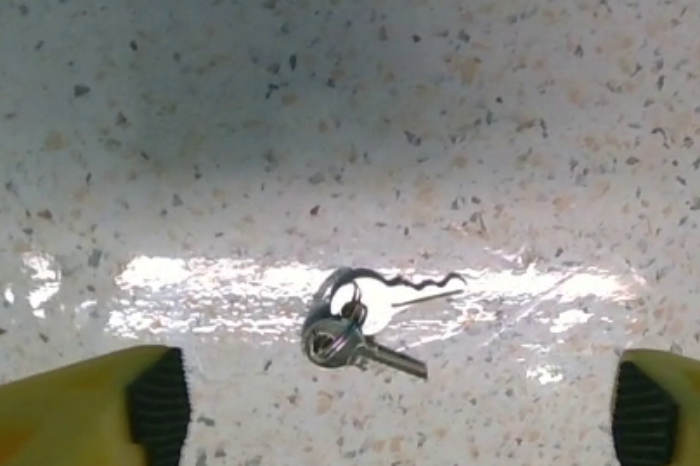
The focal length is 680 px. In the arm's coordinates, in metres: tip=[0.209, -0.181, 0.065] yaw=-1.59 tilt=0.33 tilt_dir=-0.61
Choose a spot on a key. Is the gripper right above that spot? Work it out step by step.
Key: at (361, 317)
Where the gripper would land: (349, 242)
Gap right in the picture ≈ 0.002 m
Gap up in the picture ≈ -0.018 m
Picture right, in the arm's axes = (cos(yaw), sin(yaw)) = (cos(-1.59), sin(-1.59)) = (-0.019, -1.000)
Picture up, in the arm's axes = (-sin(yaw), cos(yaw)) = (1.000, -0.019)
Move = gap right × picture right + gap up × picture up = 0.002 × (-0.019, -1.000) + (-0.018) × (1.000, -0.019) = (-0.018, -0.002) m
Target = tip + move = (0.209, -0.181) + (-0.018, -0.002) = (0.191, -0.183) m
Distance to move = √((-0.018)² + (-0.002)²) = 0.018 m
Lined up (within 0.02 m)? 0.018 < 0.02, so yes
